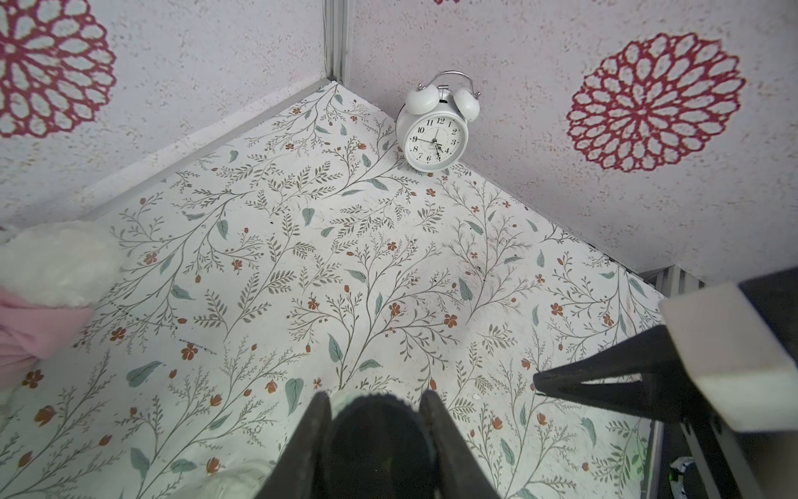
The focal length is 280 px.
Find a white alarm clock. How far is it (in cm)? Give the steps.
Location: (436, 113)
Endpoints: (402, 106), (467, 131)
Size in pixels = √((467 − 402)² + (131 − 106)²) = 70 px
True size ≈ 10.5 cm
Distance from the camera = focal length × true size ÷ size in pixels = 280 × 10.5 ÷ 70 = 42.0 cm
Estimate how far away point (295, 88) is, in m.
0.569
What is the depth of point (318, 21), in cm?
54.3
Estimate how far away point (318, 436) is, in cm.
7.3
